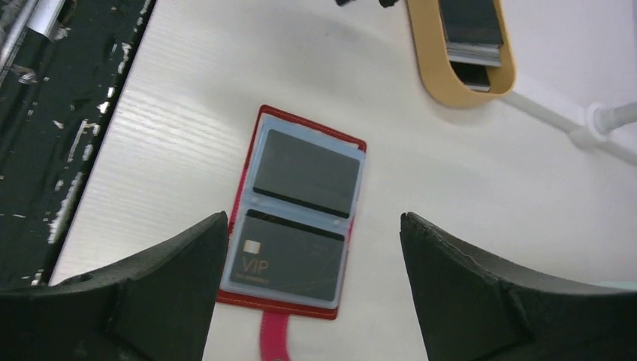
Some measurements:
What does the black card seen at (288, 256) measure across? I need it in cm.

~5.3 centimeters

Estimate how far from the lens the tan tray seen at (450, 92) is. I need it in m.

~0.326 meters

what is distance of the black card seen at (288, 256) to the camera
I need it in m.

~0.251 meters

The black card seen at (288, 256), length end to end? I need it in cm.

~8.4 centimeters

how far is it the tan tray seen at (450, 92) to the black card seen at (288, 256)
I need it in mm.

~228 millimeters

